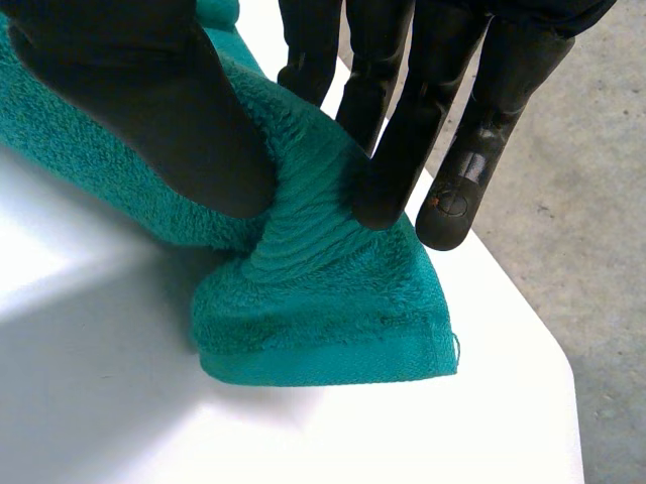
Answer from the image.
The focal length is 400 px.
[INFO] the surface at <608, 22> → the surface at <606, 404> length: 582 mm
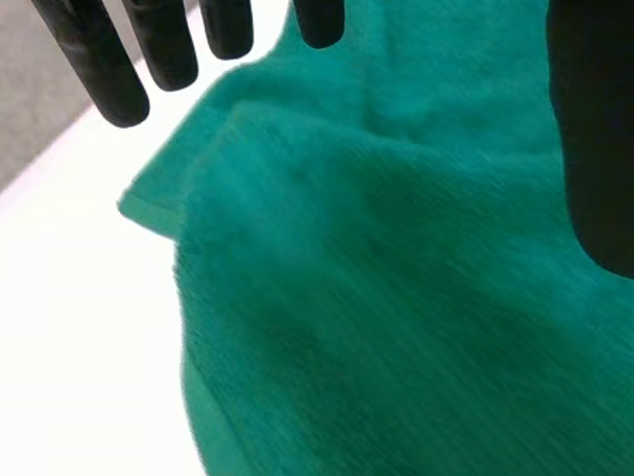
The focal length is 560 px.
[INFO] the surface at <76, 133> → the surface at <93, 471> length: 471 mm
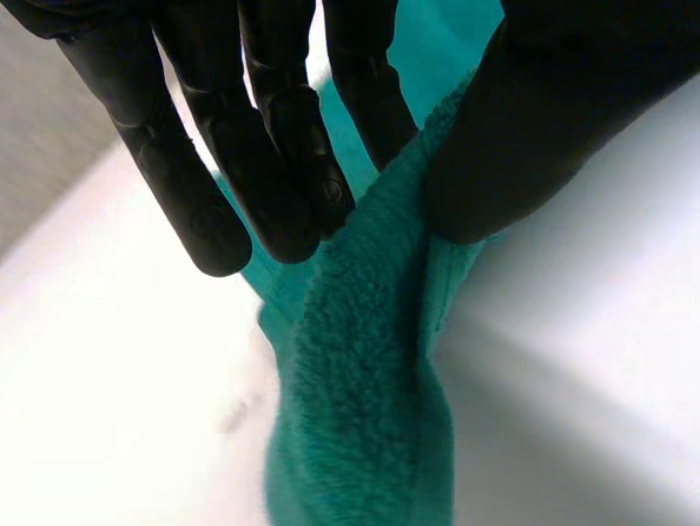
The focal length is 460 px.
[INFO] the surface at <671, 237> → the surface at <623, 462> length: 92 mm
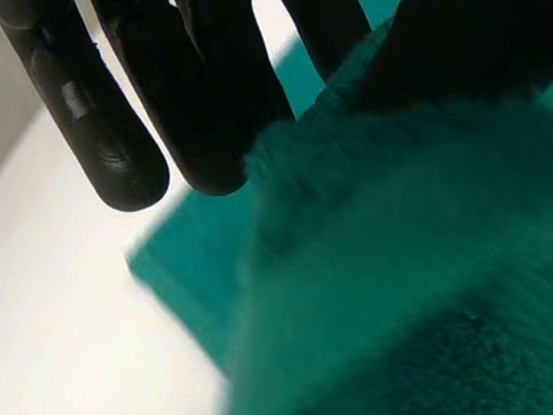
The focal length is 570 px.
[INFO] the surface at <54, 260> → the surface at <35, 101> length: 292 mm
